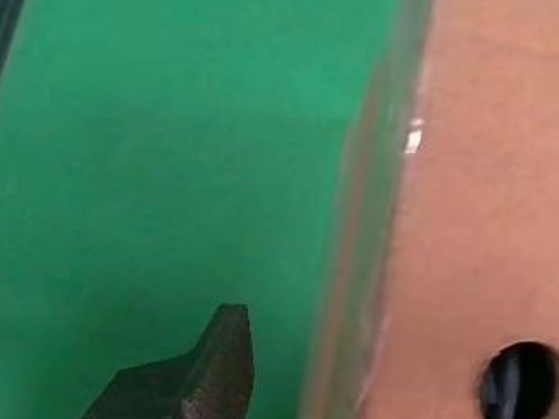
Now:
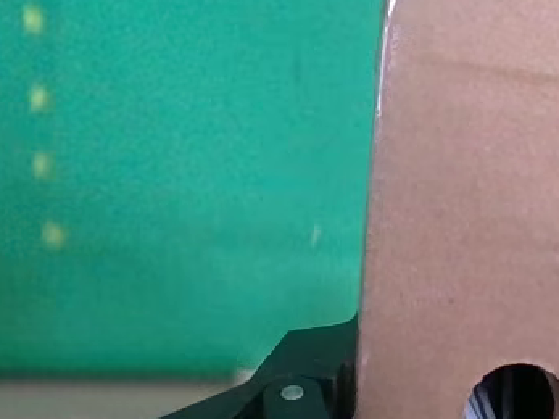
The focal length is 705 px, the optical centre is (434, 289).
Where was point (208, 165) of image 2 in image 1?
out of view
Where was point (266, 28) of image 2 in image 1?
out of view
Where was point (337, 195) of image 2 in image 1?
out of view
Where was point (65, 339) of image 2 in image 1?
out of view
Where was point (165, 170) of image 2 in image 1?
out of view
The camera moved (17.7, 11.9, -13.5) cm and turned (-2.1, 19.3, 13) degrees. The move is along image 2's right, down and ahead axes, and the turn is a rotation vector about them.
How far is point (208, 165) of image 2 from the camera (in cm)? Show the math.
In image 1: out of view, so can't triangulate
Depth by eye ≈ 54.7 cm
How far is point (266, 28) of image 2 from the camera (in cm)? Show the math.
In image 1: out of view, so can't triangulate
Depth by eye ≈ 56.0 cm
